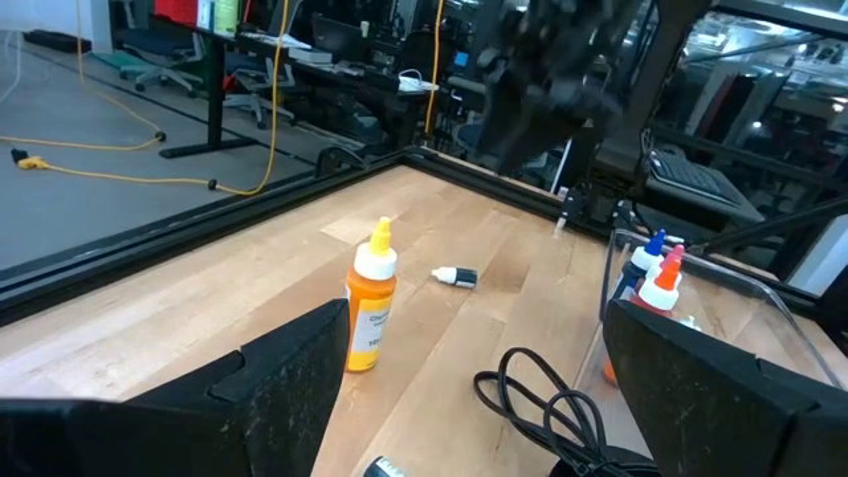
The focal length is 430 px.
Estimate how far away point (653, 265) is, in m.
0.399
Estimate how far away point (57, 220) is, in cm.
174.9
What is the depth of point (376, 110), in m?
2.464
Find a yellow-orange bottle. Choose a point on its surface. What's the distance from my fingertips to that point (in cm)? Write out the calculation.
Where the fingertips would meet: at (468, 318), depth ≈ 11.0 cm
Yellow-orange bottle: at (372, 280), depth ≈ 29.1 cm
Ahead = object depth - fingertip depth = 29.1 - 11.0 = 18.1 cm
Right of the fingertips ≈ -4.8 cm
Down from the fingertips ≈ 0.6 cm
Straight-line distance = sqrt(ahead^2 + right^2 + down^2) = sqrt(18.1^2 + (-4.8)^2 + 0.6^2) = 18.7 cm
